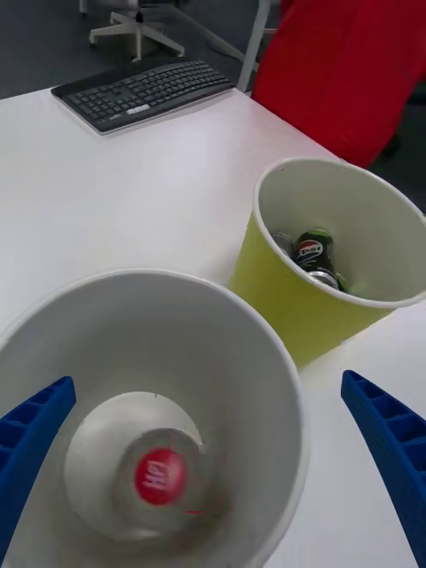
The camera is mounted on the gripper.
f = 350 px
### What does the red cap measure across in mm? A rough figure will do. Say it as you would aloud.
fifty millimetres

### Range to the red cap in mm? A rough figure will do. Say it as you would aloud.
three hundred forty-three millimetres

